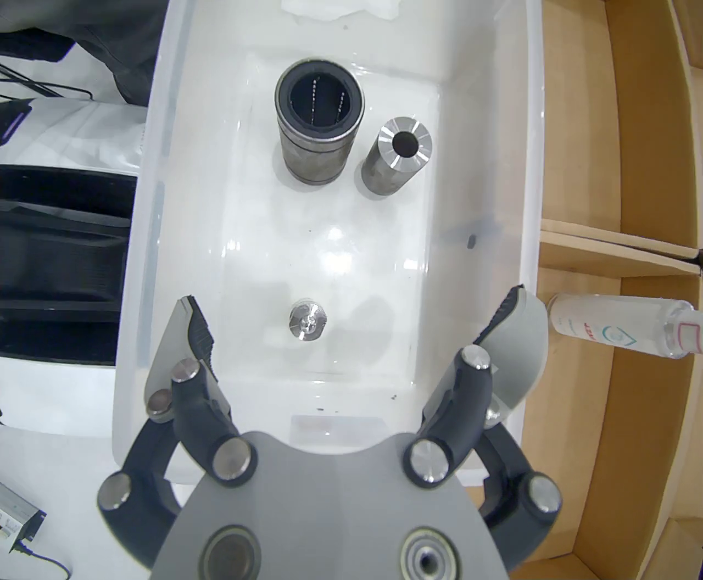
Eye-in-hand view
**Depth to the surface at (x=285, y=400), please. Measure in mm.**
Roughly 214 mm from the viewpoint.

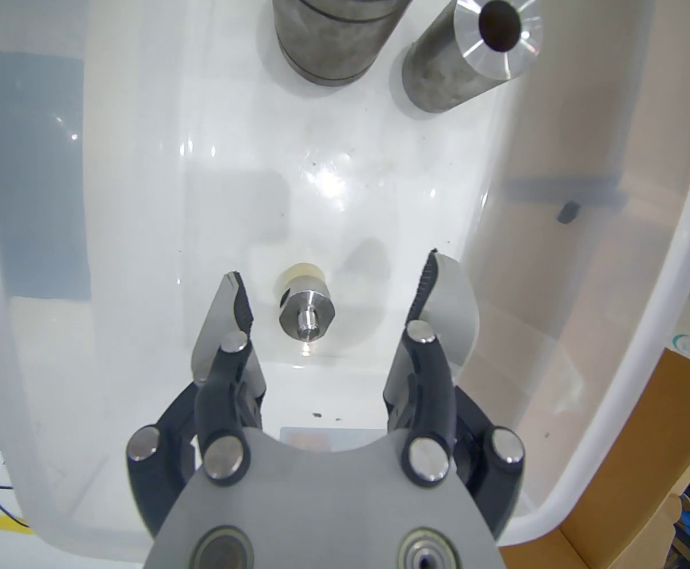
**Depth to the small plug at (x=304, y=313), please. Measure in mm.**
Roughly 117 mm from the viewpoint.

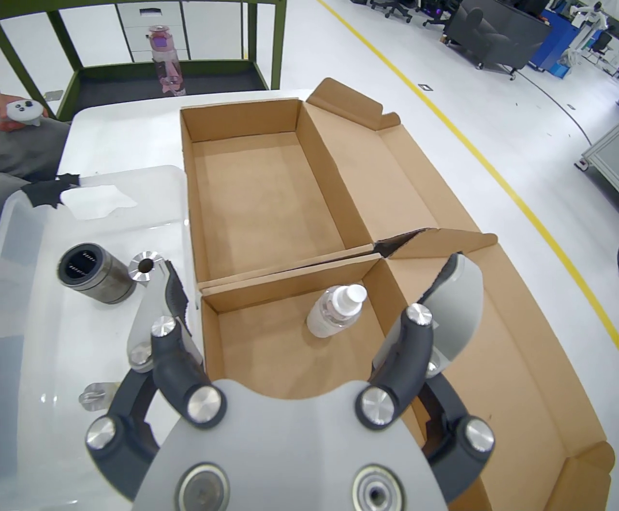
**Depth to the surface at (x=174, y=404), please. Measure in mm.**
Roughly 64 mm from the viewpoint.

